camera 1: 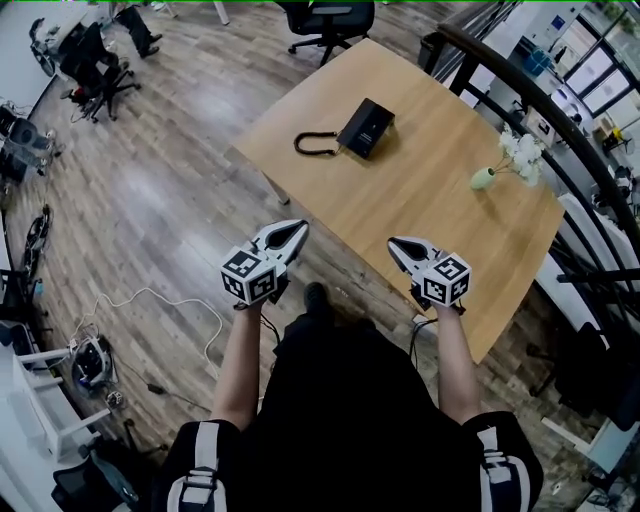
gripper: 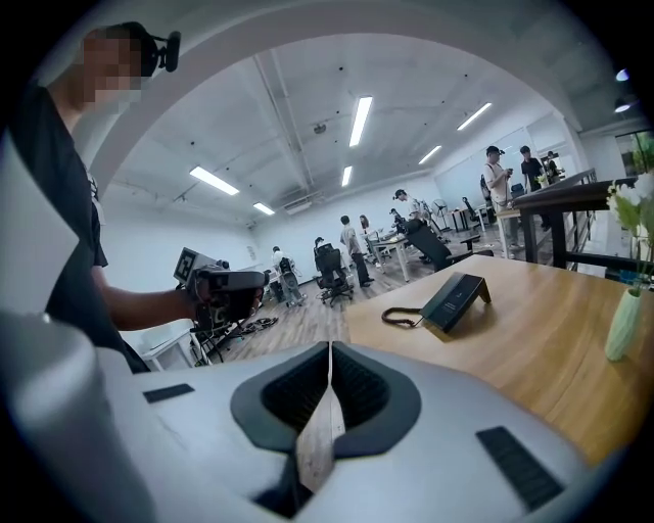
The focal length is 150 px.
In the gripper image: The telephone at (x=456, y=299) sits 36 centimetres from the camera.
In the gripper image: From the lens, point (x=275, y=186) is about 413 centimetres away.
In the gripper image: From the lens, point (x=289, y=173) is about 378 centimetres away.
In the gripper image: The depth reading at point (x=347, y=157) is 399 centimetres.
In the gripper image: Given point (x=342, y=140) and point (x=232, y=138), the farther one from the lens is point (x=342, y=140).
